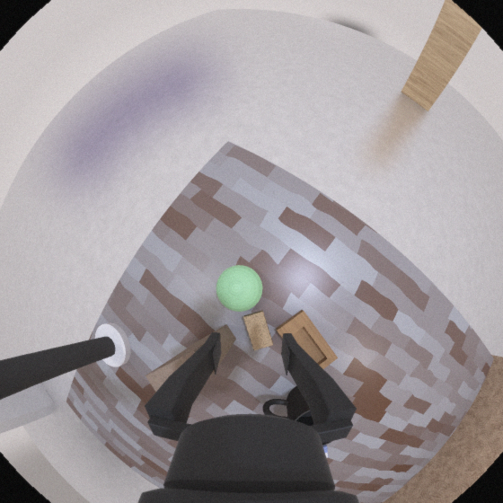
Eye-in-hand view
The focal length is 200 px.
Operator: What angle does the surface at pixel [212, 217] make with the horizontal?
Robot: 0 deg.
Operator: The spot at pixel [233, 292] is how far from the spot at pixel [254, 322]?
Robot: 2.7 inches.
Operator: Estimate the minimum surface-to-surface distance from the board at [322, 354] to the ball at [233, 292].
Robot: 2.0 inches.
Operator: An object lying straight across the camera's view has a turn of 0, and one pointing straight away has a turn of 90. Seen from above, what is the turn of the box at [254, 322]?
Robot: 73 deg.
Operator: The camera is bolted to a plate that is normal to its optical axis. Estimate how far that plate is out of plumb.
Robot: 78 deg.
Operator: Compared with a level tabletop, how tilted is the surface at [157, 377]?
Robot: 0 deg.
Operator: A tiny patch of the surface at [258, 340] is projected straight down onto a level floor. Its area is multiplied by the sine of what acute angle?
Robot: 90 deg.
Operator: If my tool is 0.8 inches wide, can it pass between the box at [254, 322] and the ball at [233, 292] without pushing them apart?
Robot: Nope.
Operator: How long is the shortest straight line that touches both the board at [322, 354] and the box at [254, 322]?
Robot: 0.4 inches.
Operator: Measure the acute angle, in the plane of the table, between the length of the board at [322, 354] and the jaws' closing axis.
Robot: 54 deg.
